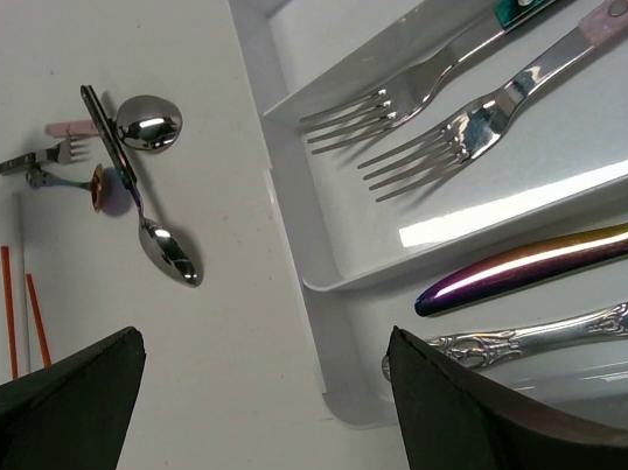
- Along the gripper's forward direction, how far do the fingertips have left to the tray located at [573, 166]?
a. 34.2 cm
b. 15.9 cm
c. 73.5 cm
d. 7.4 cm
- d
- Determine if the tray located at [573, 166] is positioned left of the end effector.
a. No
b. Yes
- a
